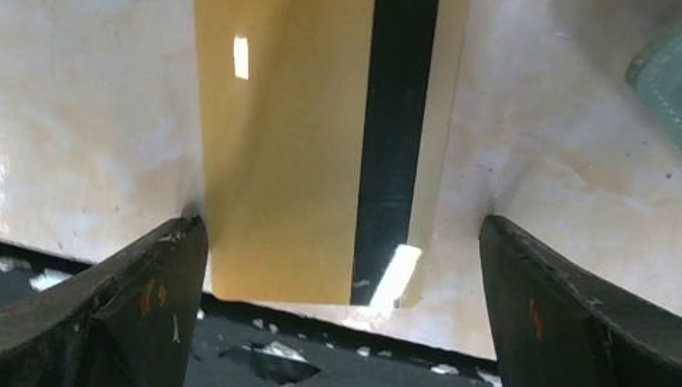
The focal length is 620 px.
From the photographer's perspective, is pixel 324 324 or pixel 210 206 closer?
pixel 210 206

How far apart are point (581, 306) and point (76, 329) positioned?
70mm

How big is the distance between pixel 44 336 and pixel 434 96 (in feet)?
0.282

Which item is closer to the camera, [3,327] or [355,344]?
[3,327]

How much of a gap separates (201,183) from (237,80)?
0.093ft

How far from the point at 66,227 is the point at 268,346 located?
6.1 cm

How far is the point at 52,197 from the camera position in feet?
0.481

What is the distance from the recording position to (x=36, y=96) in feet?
0.432

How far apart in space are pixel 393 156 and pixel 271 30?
3.9cm

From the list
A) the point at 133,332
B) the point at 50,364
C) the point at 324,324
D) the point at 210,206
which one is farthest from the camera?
the point at 324,324

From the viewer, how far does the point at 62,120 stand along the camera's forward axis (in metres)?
0.135

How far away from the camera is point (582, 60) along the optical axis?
0.125 metres

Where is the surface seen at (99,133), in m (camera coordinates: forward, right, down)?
(0.137, -0.053, -0.013)

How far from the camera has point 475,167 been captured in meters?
0.141

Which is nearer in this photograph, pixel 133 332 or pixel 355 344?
pixel 133 332

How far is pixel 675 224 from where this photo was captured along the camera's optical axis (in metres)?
0.149

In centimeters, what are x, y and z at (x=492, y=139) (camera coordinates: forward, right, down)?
(13.6, 3.4, -1.2)

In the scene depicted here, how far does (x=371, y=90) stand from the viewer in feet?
0.425

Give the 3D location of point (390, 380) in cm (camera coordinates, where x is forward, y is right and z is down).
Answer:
(18.0, 1.4, 5.3)

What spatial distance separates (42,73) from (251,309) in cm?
7.8

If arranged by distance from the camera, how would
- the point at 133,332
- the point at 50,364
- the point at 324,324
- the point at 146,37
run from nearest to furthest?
the point at 50,364 < the point at 133,332 < the point at 146,37 < the point at 324,324

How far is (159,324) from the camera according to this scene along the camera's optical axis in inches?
4.62

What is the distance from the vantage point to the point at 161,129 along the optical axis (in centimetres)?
13.6
